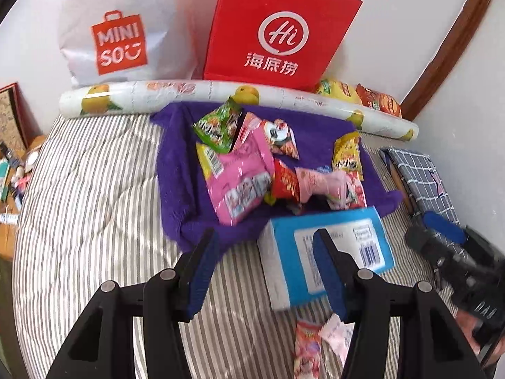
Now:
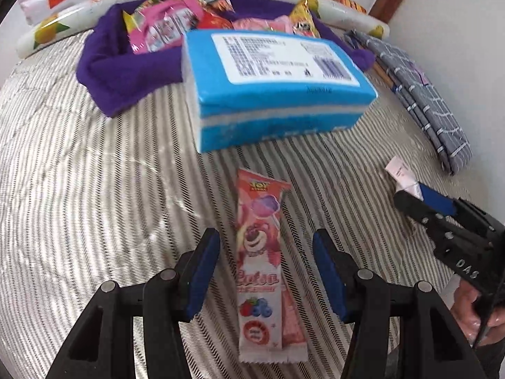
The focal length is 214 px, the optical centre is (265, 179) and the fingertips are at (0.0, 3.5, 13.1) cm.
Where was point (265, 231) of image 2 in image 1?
[312, 361]
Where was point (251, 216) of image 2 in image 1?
[304, 352]
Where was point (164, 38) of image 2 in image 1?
[243, 201]
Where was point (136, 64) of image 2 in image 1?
[225, 236]
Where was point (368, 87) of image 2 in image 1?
[390, 261]
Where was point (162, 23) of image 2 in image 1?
[242, 185]
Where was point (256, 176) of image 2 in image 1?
[307, 325]
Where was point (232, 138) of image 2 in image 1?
[294, 301]
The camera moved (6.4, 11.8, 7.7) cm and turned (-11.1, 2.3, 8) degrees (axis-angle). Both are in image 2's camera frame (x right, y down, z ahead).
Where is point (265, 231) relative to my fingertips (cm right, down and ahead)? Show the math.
Same point in image 1: (312, 361)
Lens distortion: too large to triangulate
Estimated depth ≈ 11.2 cm
Right of the camera = (x − centre x) × depth ÷ focal length = (265 − 265) × 11.2 ÷ 214 = 0.0 cm
Down from the camera = (y − centre y) × depth ÷ focal length = (231 − 179) × 11.2 ÷ 214 = 2.7 cm
Offset = (right, down, depth) − fingertips = (0.0, 2.7, 11.2) − (0.0, 3.5, 13.1) = (0.0, -0.8, -1.9) cm
Is that point where the fingertips would close? maybe
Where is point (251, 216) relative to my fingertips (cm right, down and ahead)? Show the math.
Same point in image 1: (304, 352)
Lens distortion: too large to triangulate
Estimated depth ≈ 12.1 cm
Right of the camera = (x − centre x) × depth ÷ focal length = (251 − 265) × 12.1 ÷ 214 = -0.8 cm
Down from the camera = (y − centre y) × depth ÷ focal length = (216 − 179) × 12.1 ÷ 214 = 2.1 cm
Offset = (right, down, depth) − fingertips = (-0.8, 2.1, 12.1) − (0.0, 3.5, 13.1) = (-0.8, -1.4, -1.0) cm
Is that point where the fingertips would close? maybe
